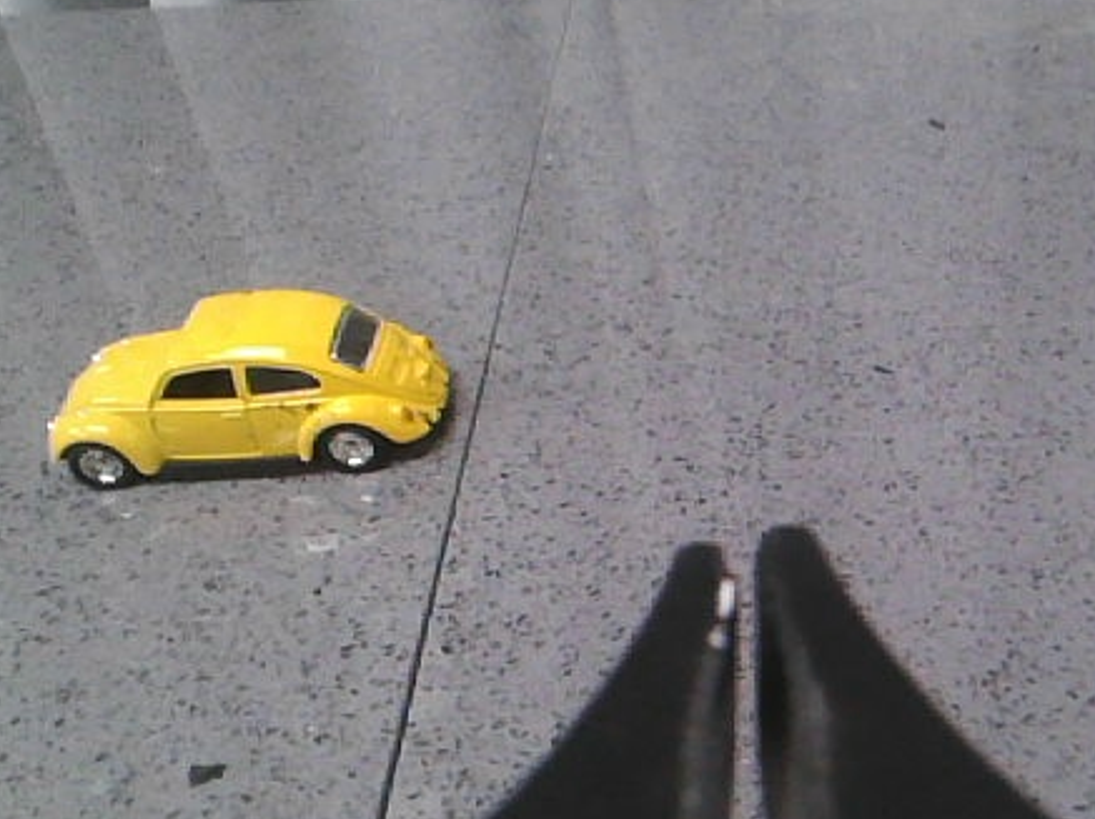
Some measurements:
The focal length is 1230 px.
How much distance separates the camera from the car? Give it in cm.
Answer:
33 cm
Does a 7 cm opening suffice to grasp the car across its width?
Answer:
yes
